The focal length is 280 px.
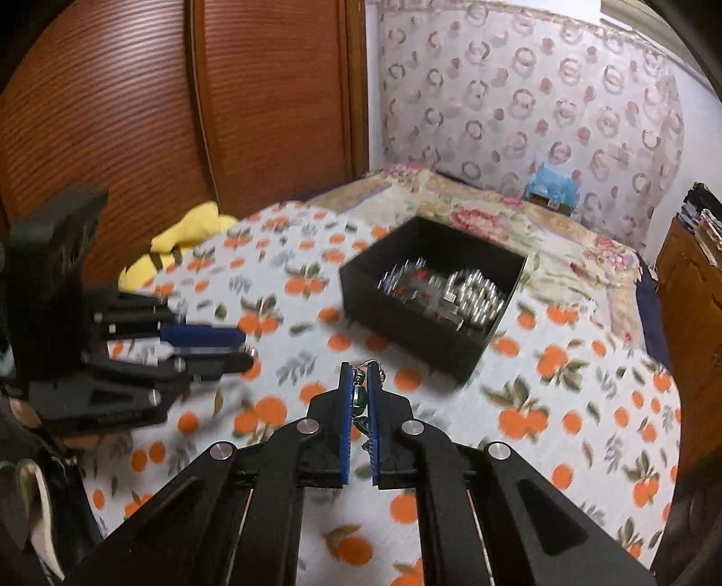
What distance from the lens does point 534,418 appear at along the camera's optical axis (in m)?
0.17

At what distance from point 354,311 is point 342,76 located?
1.26 m

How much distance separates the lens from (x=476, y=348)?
171 millimetres

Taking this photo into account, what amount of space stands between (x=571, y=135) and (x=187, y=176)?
83.05 inches

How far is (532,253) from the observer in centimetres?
83.5

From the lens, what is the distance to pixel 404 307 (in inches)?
7.69

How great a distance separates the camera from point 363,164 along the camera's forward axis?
216.7cm

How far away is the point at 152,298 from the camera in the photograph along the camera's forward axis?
0.534 ft

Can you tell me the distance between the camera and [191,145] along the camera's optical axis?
0.67 meters

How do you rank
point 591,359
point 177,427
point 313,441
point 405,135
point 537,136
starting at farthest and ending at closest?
1. point 405,135
2. point 537,136
3. point 591,359
4. point 177,427
5. point 313,441

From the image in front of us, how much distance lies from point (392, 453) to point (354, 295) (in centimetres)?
16.5

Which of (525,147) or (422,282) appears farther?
(525,147)

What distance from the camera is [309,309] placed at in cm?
27.2

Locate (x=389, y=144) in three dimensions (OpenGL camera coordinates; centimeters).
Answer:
(24.8, 133.8, -204.6)

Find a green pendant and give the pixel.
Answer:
(360, 395)

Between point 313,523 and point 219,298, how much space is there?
252mm

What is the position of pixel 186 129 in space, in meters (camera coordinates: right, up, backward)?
(-0.549, 0.555, -0.624)

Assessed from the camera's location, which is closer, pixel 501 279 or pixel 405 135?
pixel 501 279
